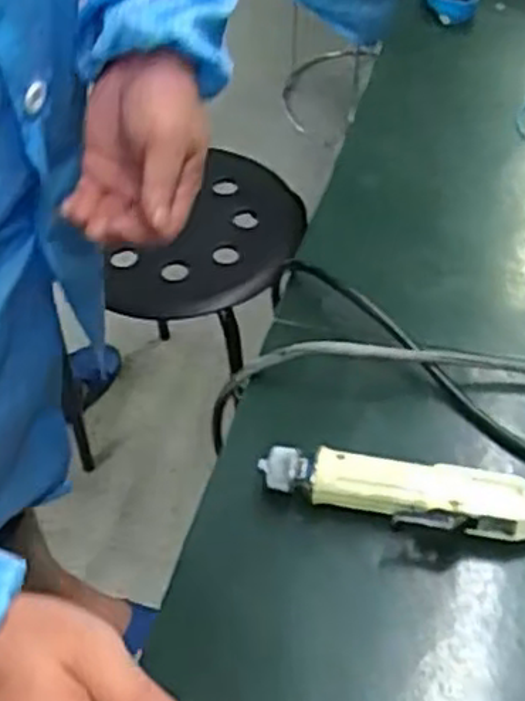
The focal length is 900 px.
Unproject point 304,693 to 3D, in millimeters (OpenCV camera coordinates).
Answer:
(23, 189, 490)

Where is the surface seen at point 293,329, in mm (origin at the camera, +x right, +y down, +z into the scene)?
(23, -15, 658)

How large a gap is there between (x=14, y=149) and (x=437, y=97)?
37.8 centimetres

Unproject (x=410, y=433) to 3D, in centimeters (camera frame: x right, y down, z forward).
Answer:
(9.9, 5.5, 59.2)

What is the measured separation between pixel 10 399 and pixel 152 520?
665mm

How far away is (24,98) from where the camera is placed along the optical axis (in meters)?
0.579

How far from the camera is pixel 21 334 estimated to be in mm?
769

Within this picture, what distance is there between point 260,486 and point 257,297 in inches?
21.06

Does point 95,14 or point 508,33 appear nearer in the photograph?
point 95,14

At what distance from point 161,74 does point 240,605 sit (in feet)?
1.115

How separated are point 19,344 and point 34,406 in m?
0.083

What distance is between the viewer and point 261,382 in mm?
623

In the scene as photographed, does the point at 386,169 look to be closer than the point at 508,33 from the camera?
Yes

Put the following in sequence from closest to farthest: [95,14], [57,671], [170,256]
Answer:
[57,671] < [95,14] < [170,256]

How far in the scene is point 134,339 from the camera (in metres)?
1.590

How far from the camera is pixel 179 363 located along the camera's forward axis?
60.85 inches

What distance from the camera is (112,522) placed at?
142.6 centimetres

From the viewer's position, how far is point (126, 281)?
1124 mm

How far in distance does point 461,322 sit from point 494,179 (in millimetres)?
161

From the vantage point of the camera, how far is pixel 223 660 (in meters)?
0.506

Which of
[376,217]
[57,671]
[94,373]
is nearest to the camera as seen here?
[57,671]

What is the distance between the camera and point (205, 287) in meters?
1.119
